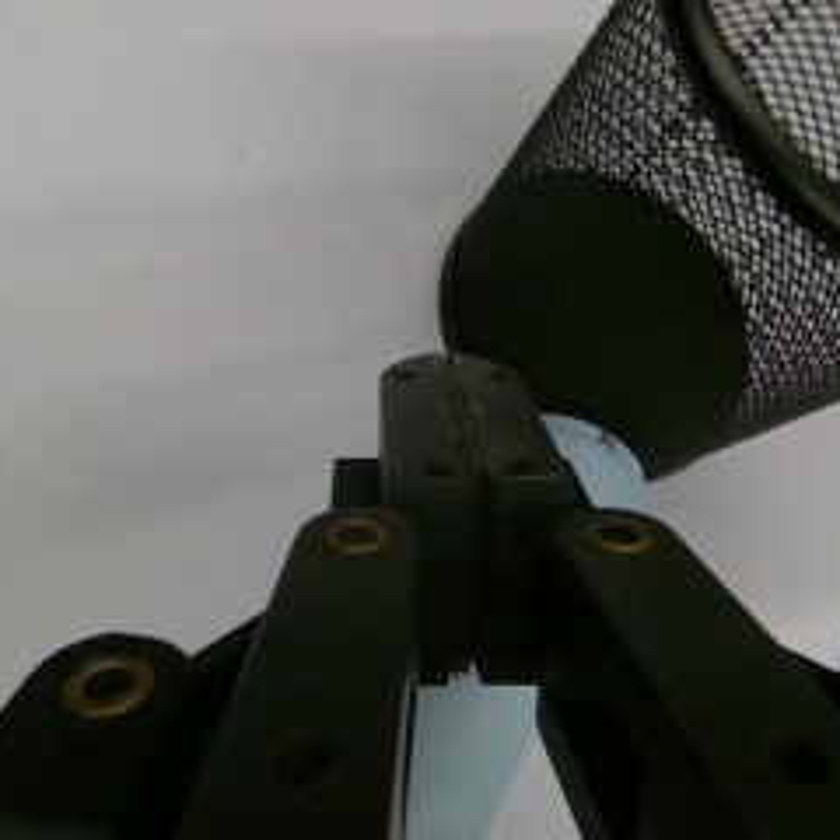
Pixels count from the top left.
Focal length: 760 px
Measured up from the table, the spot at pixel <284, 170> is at 0.0 cm.
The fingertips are 5.9 cm off the table.
